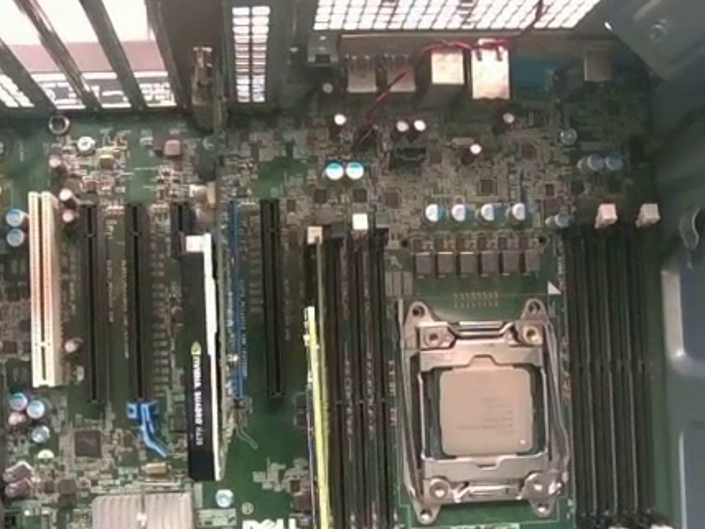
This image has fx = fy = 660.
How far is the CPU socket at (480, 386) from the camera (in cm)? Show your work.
Physical span: about 8.3 cm
Opposite edges: (477, 321), (487, 501)
Span in pixels = sqrt((487 - 477)^2 + (501 - 321)^2) = 180 px
Distance from the camera = focal length * physical span / span in pixels = 660 * 8.3 / 180 = 30.4 cm
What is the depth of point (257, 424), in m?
0.302
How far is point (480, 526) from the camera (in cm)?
30.5
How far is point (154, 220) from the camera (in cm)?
30.2
